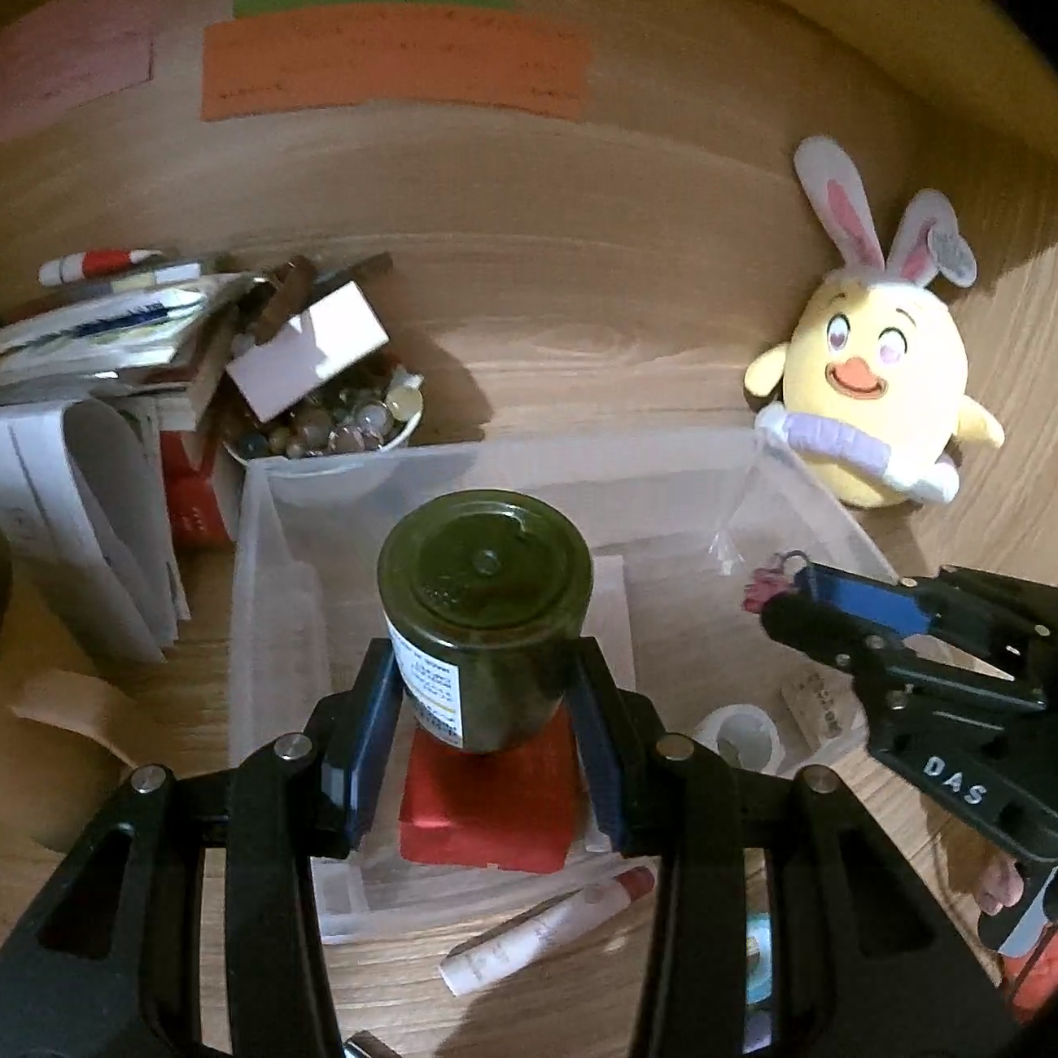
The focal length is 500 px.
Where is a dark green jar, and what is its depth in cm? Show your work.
Location: (486, 602)
Edges: (393, 643), (591, 592)
Span in the image = √((591 − 393)² + (643 − 592)²) = 204 px
Physical span ≈ 3.9 cm
Distance from the camera = focal length × physical span / span in the image = 500 × 3.9 / 204 = 9.6 cm
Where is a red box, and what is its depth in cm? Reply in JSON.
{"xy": [486, 805], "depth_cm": 13.9}
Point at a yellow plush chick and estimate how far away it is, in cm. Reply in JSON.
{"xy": [885, 382], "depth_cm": 24.1}
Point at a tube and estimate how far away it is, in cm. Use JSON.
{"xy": [543, 929], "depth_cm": 12.3}
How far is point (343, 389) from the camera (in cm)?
24.3
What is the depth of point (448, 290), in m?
0.276
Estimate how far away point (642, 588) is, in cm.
24.9
